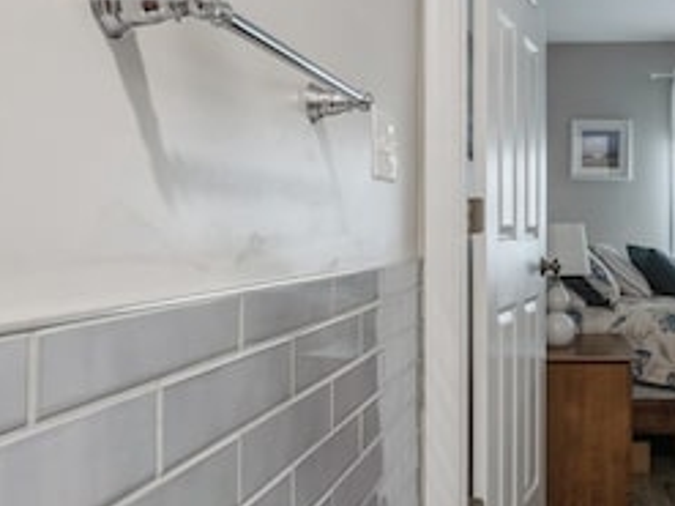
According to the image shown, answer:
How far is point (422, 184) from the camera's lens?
1969 mm

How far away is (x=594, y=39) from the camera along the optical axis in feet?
19.9

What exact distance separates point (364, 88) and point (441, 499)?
99 centimetres

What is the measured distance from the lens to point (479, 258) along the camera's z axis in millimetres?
2079

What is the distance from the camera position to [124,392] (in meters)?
0.75

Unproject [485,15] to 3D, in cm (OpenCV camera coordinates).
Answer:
(36, -58, 205)

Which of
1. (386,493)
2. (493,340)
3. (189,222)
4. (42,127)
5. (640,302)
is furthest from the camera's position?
(640,302)

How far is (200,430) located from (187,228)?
19 cm

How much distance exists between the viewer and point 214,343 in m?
0.90

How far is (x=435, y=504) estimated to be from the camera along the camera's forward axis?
6.55ft

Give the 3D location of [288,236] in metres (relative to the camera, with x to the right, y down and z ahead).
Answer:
(-0.05, -0.02, 1.12)

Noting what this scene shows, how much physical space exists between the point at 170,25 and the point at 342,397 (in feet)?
2.25

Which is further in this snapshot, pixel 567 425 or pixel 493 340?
pixel 567 425

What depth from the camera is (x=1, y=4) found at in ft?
2.06

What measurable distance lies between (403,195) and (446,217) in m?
0.18

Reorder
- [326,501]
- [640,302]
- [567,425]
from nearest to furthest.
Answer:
[326,501]
[567,425]
[640,302]

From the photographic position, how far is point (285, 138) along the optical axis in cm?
111

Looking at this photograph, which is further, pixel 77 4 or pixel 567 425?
pixel 567 425

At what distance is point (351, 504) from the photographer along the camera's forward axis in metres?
1.41

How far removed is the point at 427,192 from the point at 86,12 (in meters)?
1.31

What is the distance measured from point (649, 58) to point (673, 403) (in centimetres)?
333

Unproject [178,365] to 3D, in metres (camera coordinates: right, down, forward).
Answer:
(-0.13, 0.10, 0.83)

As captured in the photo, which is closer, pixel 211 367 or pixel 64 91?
pixel 64 91
